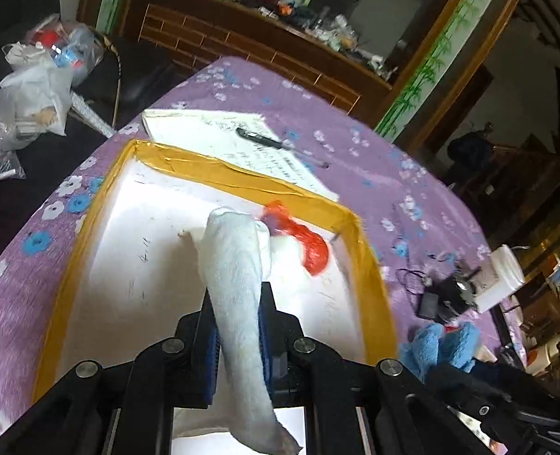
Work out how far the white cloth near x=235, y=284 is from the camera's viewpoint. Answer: 98 millimeters.
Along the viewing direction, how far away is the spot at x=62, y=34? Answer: 536 millimeters.
